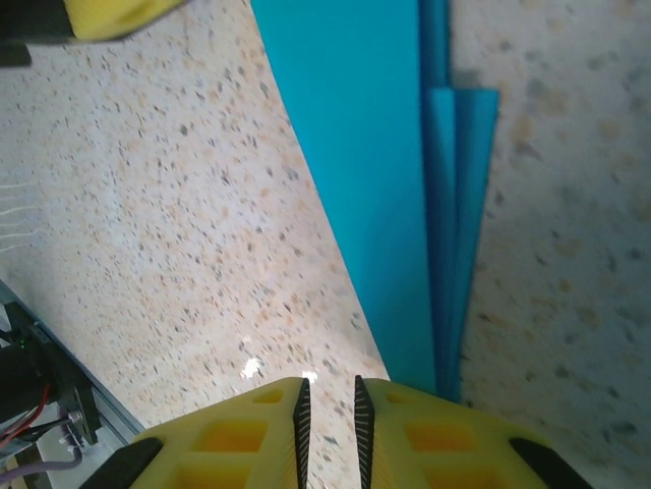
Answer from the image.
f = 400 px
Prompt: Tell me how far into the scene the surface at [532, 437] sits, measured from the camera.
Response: about 62 millimetres

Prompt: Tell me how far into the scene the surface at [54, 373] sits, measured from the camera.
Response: about 350 millimetres

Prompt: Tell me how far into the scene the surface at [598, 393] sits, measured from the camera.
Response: about 70 millimetres

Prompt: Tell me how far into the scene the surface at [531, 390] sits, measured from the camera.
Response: about 78 millimetres

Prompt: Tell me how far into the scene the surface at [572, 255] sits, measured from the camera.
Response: about 67 millimetres

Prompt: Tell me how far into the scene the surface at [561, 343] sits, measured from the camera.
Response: about 72 millimetres

